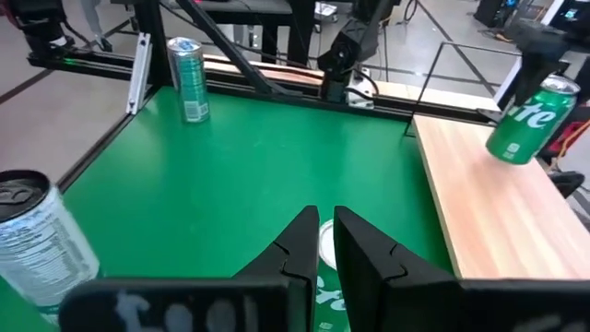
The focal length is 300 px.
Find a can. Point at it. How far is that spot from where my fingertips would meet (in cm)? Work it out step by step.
Where the fingertips would meet: pixel (327, 218), depth ~ 10.9 cm
Can: pixel (532, 119), depth ~ 40.3 cm
Forward = object depth - fingertip depth = 40.3 - 10.9 = 29.4 cm
Right of the fingertips ~ 30.7 cm
Down from the fingertips ~ -8.4 cm
Total distance = sqrt(forward**2 + right**2 + down**2) = sqrt(29.4**2 + 30.7**2 + (-8.4)**2) = 43.3 cm
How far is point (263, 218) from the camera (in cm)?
41.0
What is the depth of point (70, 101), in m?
2.016
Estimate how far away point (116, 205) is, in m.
0.398
